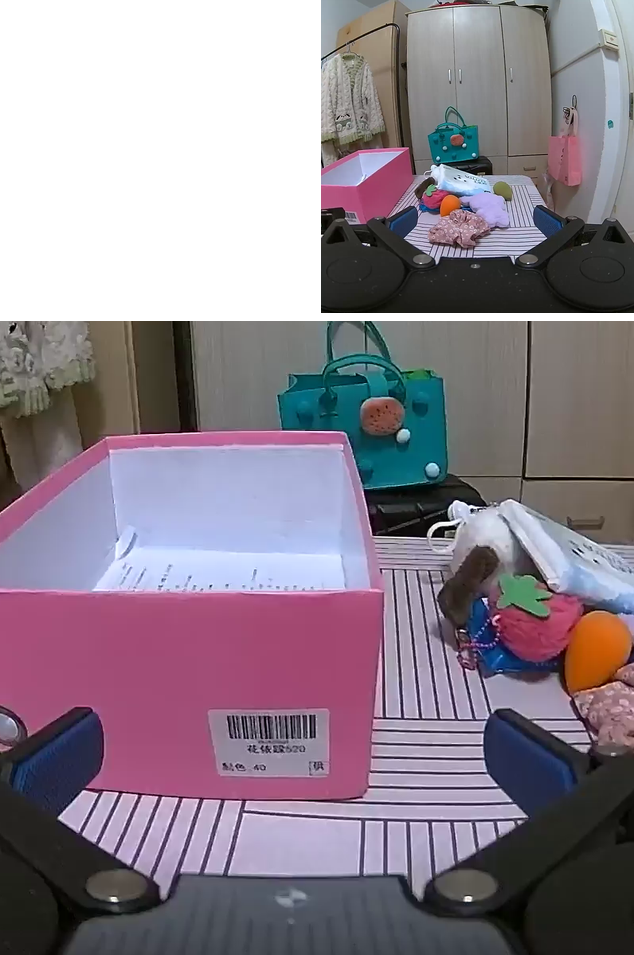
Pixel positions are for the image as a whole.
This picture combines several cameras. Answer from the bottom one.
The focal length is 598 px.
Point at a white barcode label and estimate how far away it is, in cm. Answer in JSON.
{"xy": [268, 741], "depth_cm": 24.6}
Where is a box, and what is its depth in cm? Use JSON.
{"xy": [152, 640], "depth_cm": 22.8}
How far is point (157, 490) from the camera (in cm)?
50.2
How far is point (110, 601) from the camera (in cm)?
22.1
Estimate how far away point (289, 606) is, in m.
0.22
